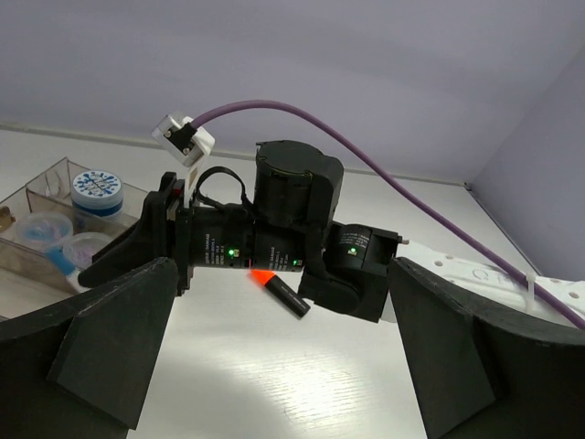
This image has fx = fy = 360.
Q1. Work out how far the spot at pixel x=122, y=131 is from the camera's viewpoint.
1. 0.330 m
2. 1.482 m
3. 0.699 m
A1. 3.

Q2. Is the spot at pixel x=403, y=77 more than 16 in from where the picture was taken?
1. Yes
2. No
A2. 1.

